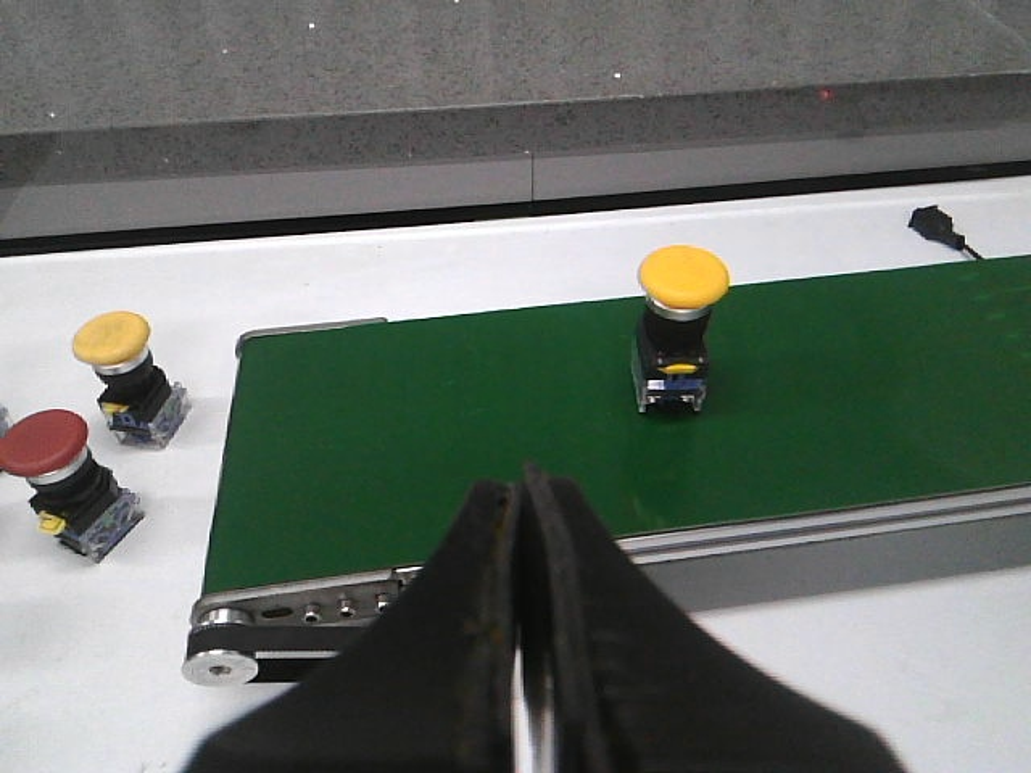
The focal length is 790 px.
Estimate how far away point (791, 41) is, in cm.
61.0
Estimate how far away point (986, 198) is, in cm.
62.0
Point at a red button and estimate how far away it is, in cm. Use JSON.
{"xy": [44, 442], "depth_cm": 36.1}
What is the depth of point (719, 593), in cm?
37.3
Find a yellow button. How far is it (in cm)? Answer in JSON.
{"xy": [685, 277], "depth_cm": 33.0}
